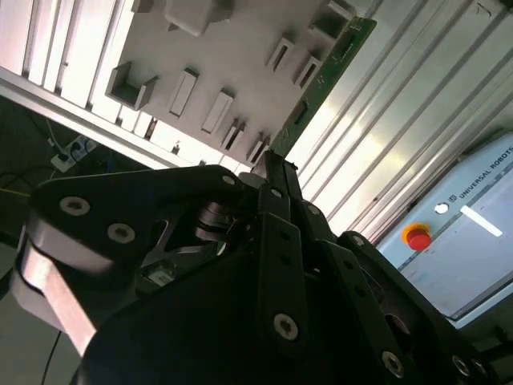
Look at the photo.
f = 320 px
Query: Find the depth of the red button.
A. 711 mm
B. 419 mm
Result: B
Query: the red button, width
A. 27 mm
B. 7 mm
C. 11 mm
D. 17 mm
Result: A
